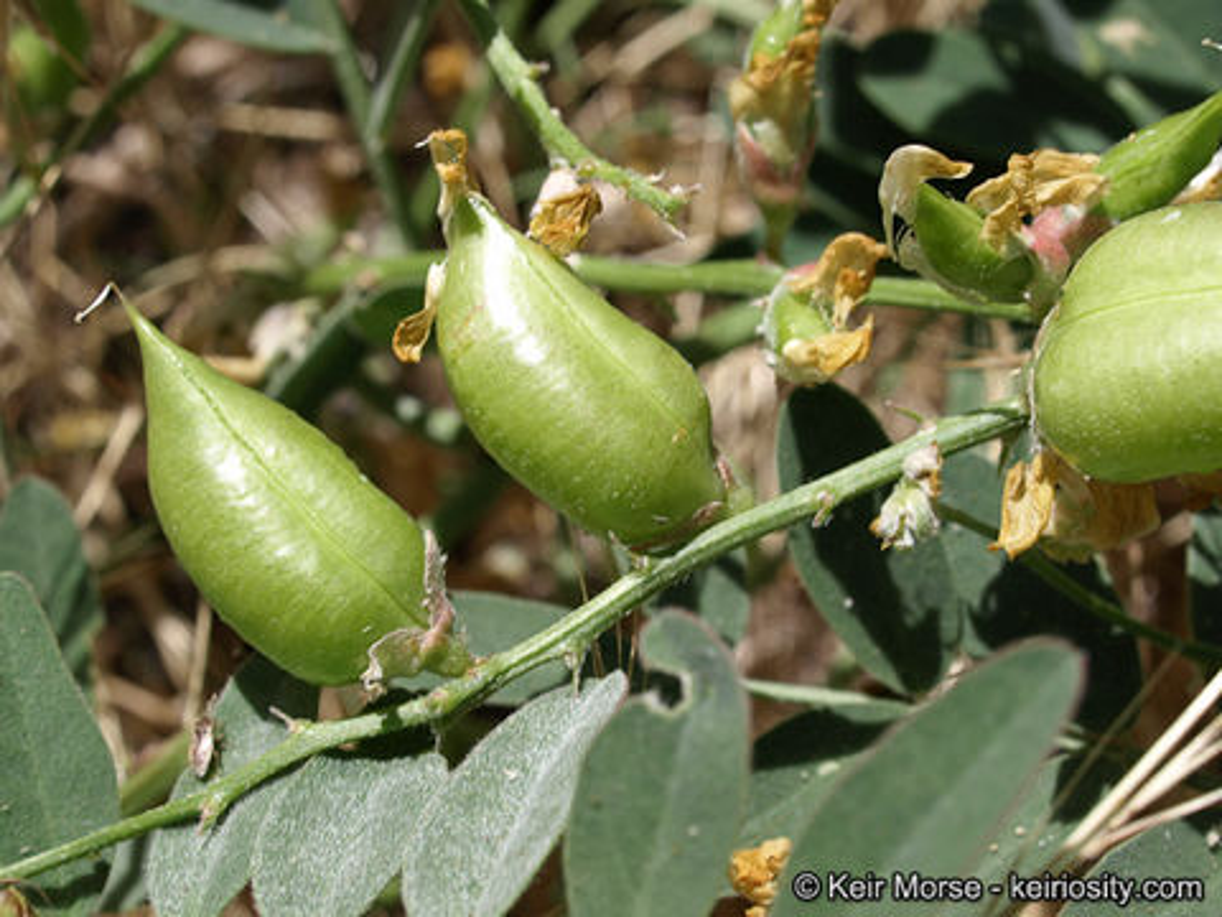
open gripper how much for the brown dried petal near (1070, 510)? Answer in cm.
0.6 centimeters.
How much is the width of the small green pod near (276, 520)? Answer in cm.
1.3 centimeters.
Which is further off, the green stem near (670, 278) or the green seed pod near (568, 388)?
The green stem.
To grasp the green seed pod near (568, 388), what opening width is needed? Answer in cm.
1.3 centimeters.
